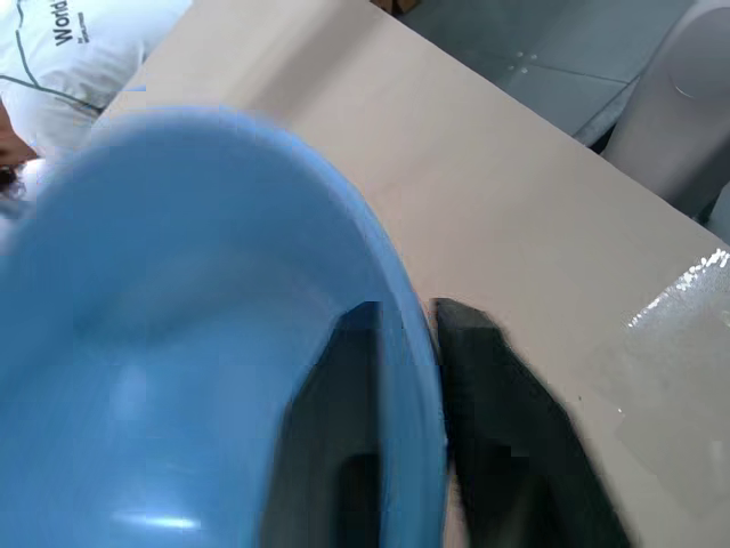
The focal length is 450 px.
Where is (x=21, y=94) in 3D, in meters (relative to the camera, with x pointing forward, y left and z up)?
(0.752, 0.582, 0.309)

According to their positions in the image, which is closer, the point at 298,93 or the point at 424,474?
the point at 424,474

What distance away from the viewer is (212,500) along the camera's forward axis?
12.2cm

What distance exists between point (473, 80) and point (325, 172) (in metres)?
0.192

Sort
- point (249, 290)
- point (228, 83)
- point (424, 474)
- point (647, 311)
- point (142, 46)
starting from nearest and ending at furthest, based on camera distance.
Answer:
point (424, 474) < point (249, 290) < point (647, 311) < point (228, 83) < point (142, 46)

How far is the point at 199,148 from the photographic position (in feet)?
0.360

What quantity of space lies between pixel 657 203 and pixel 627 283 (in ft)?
0.113

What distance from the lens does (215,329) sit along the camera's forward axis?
135mm

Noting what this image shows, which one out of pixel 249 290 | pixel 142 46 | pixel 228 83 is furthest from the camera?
pixel 142 46

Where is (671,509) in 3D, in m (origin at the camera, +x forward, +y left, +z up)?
(0.141, -0.099, -0.075)

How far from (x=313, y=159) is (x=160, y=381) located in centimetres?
9.2

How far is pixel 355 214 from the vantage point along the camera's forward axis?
80mm

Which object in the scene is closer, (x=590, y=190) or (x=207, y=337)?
(x=207, y=337)

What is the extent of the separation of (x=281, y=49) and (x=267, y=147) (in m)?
0.324

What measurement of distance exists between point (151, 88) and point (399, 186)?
15.95 inches

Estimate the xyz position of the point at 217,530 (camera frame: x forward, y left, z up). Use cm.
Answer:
(11.9, 3.9, -6.8)

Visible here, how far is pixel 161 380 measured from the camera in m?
0.138

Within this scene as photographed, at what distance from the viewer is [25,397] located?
0.457 feet

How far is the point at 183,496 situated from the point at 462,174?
0.183 m

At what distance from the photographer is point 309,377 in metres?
0.068

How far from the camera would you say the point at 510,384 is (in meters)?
0.066

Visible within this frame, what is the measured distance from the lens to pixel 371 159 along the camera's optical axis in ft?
0.875

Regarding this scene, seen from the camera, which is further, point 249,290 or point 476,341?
point 249,290
